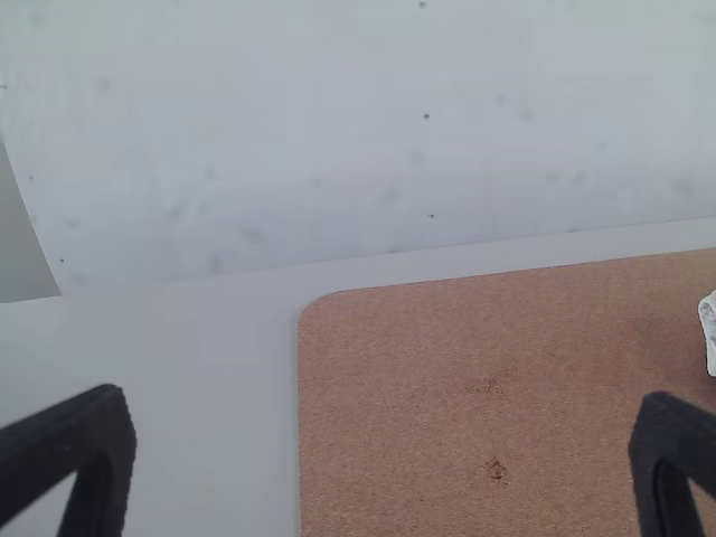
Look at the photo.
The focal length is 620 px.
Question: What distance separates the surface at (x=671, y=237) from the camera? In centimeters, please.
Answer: The distance between the lens and the surface at (x=671, y=237) is 53.6 centimeters.

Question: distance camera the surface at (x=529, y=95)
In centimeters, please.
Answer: The z-distance from the camera to the surface at (x=529, y=95) is 73.5 centimeters.

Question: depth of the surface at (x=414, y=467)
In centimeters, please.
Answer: From the viewpoint of this photo, the surface at (x=414, y=467) is 36.7 centimeters away.

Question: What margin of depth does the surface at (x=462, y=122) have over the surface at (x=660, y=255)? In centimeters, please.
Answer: The difference in camera distance, the surface at (x=462, y=122) minus the surface at (x=660, y=255), is 24.1 centimeters.

